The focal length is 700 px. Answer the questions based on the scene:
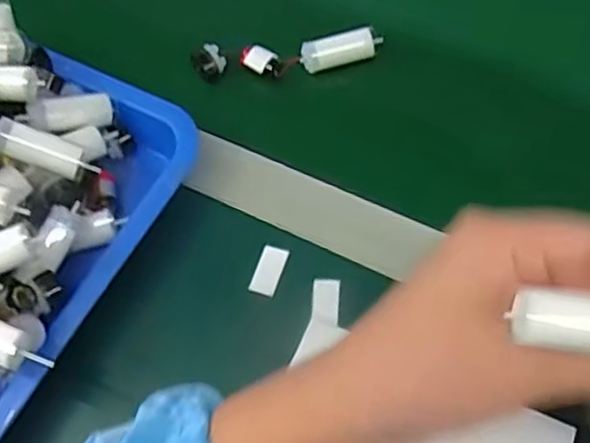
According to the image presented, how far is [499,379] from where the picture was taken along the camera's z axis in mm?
259

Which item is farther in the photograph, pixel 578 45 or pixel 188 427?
pixel 578 45

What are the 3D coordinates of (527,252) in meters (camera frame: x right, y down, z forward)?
(0.089, 0.012, 0.266)

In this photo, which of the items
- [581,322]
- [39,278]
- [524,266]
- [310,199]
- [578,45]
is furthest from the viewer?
[578,45]

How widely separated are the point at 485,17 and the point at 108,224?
41.0 centimetres

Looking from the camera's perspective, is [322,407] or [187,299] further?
[187,299]

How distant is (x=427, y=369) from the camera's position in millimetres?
261

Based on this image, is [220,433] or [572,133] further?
[572,133]

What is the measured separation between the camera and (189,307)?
41.9cm

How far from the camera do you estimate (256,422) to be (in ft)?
0.897

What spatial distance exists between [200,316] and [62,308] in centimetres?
7.8

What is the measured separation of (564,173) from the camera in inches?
24.73

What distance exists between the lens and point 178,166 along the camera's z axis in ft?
1.424

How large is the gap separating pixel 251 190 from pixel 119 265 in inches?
3.65

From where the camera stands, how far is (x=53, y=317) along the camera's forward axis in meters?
0.391

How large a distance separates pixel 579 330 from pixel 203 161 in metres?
0.263

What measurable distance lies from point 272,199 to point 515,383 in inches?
8.59

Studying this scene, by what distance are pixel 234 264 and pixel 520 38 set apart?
0.377 metres

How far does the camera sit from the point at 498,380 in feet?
0.849

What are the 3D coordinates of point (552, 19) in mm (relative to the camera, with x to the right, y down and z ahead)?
(231, -180, 627)

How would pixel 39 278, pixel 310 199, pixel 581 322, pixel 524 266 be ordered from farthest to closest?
pixel 310 199 > pixel 39 278 > pixel 524 266 > pixel 581 322

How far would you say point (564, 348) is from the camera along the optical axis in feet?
0.808

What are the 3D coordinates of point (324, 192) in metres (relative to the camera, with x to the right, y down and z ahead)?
(0.019, -0.018, 0.446)
